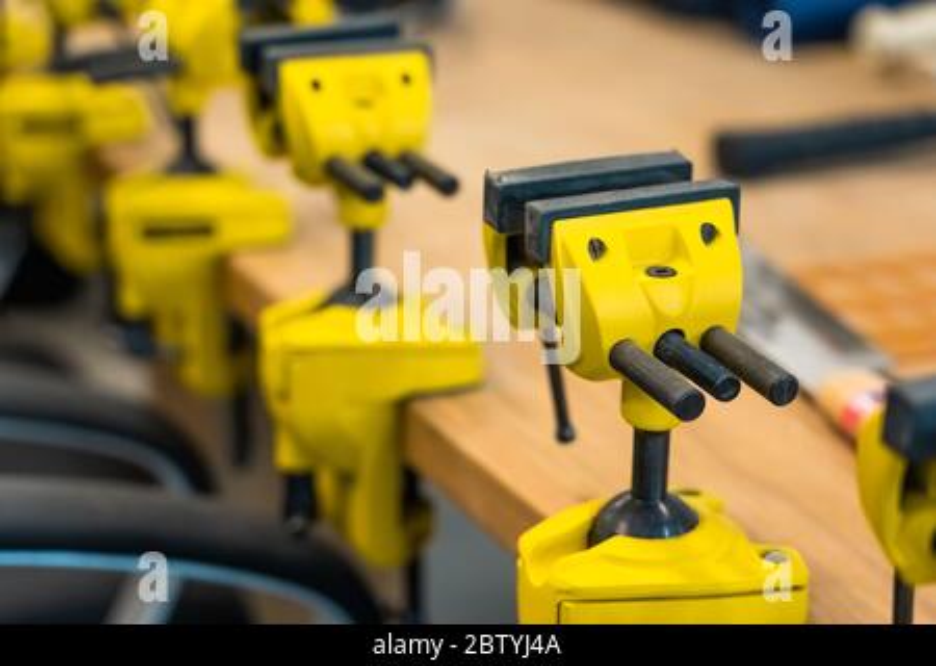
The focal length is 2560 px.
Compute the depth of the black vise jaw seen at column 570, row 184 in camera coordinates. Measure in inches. The depth of the black vise jaw seen at column 570, row 184 is 33.9 in.
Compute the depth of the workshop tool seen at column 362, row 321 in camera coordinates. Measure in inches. The depth of the workshop tool seen at column 362, row 321 is 41.2 in.
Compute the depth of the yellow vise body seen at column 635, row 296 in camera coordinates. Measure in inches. The depth of the yellow vise body seen at column 635, row 296 is 32.3 in.
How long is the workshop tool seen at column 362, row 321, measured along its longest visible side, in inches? The true length of the workshop tool seen at column 362, row 321, not its pixel size, is 9.6 in.
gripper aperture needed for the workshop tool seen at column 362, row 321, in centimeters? The breadth of the workshop tool seen at column 362, row 321 is about 8.4 cm.
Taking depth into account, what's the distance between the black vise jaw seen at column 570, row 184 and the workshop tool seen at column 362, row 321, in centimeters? The distance of the black vise jaw seen at column 570, row 184 from the workshop tool seen at column 362, row 321 is about 20.7 cm.
